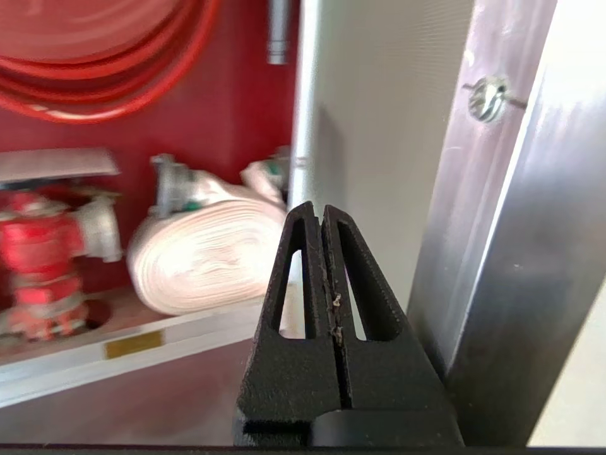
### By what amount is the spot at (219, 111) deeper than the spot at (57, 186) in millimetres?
It's 119 mm farther away.

